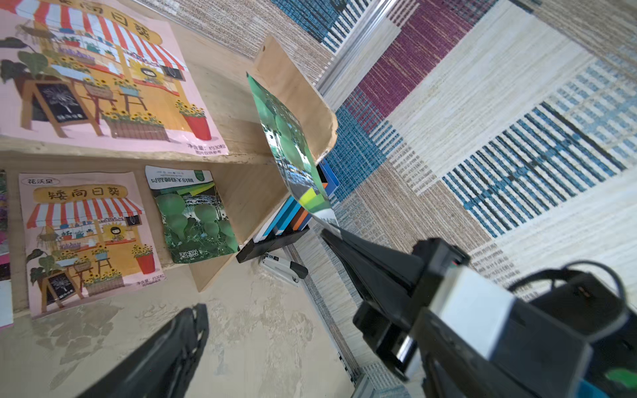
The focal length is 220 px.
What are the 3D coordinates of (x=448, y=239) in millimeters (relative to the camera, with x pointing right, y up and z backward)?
(330, -101, -524)

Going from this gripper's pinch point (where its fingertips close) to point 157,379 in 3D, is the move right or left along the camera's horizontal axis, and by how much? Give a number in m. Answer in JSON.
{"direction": "left", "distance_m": 0.044}

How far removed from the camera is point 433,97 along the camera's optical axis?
0.525m

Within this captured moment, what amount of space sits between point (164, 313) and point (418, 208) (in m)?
0.611

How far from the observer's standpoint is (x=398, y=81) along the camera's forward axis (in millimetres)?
572

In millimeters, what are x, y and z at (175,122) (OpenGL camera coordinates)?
(-98, 49, -165)

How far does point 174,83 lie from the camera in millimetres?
190

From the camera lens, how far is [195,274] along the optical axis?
1.709 ft

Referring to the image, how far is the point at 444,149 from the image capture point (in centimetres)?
51.7

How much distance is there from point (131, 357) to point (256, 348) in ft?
1.820

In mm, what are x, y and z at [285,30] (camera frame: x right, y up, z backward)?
(-50, 338, -492)

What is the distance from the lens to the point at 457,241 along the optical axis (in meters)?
0.512

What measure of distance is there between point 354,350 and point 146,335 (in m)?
0.566

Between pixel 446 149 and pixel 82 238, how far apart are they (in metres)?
0.656

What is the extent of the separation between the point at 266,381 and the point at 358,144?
1.963 feet

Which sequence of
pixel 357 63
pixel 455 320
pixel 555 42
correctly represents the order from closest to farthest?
pixel 455 320 < pixel 555 42 < pixel 357 63

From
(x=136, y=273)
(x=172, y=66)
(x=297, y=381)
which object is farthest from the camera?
(x=297, y=381)

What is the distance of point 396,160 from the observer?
1.923 ft

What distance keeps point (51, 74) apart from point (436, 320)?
0.226 meters

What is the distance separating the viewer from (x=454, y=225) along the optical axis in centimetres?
51.5

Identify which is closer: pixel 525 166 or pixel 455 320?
pixel 455 320

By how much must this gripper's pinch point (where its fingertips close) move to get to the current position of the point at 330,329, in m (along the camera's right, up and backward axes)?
(0.070, -0.350, -0.605)

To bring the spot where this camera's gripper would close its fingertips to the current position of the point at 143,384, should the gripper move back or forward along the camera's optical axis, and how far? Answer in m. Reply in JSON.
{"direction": "back", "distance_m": 0.036}

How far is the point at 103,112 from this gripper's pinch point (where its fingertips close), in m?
0.159

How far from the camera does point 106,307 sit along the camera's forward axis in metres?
0.405

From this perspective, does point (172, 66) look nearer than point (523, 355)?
No
